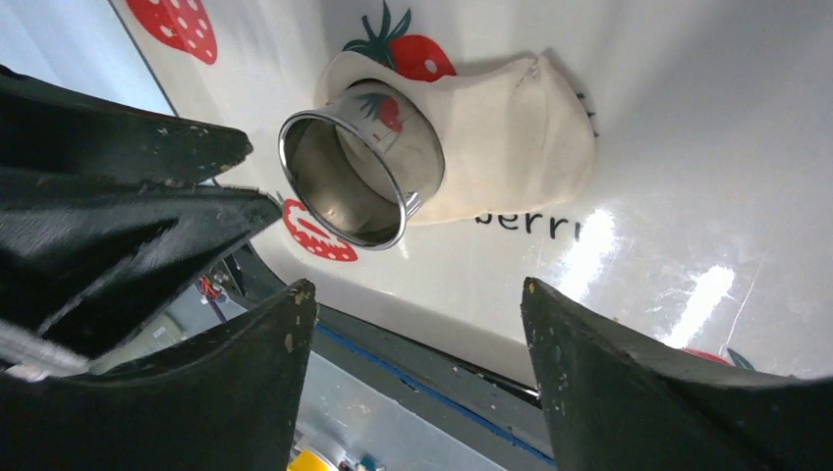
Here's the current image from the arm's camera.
Right now, the glossy plate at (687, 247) is 9.0 centimetres from the gripper tips.
Right now, the dough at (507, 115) is 6.5 centimetres from the gripper tips.
